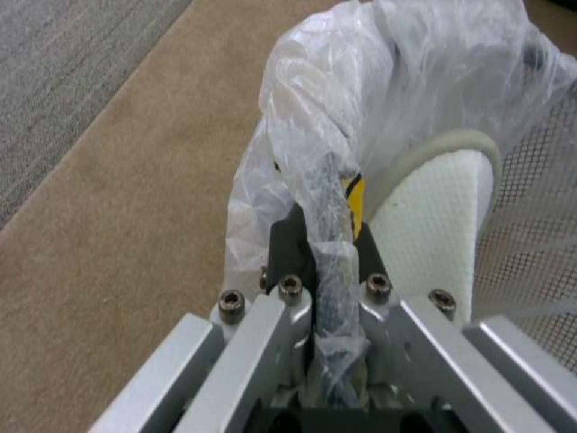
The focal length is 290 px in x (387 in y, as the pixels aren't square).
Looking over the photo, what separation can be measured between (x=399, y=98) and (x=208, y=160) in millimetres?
407

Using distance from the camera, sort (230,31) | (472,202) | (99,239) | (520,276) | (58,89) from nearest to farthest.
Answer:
(472,202)
(520,276)
(99,239)
(58,89)
(230,31)

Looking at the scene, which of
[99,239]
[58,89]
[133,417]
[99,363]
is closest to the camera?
[133,417]

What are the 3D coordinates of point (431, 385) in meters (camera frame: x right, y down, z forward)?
(0.036, 0.032, 0.074)

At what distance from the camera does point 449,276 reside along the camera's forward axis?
15.4 cm

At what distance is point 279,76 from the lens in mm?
107

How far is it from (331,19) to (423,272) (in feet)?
0.354

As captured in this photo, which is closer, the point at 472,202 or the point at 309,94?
the point at 309,94

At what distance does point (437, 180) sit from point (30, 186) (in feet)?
1.736

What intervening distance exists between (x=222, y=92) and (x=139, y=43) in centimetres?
20.0

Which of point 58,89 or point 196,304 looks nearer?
point 196,304

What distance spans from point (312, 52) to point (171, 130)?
0.456 meters

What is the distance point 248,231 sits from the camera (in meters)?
0.140

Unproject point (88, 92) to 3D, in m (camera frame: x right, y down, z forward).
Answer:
(-0.359, -0.167, 0.513)

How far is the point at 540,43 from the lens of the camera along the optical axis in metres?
0.143

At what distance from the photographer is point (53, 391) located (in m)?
0.313

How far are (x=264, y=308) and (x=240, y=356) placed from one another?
1.5 centimetres

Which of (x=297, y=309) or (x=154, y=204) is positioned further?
(x=154, y=204)

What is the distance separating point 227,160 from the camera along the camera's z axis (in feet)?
1.621

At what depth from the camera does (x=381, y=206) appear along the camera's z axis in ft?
0.510

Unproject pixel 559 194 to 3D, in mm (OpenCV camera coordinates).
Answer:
(161, -10, 172)

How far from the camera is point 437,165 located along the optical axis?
0.485ft

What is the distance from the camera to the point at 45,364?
0.323 meters
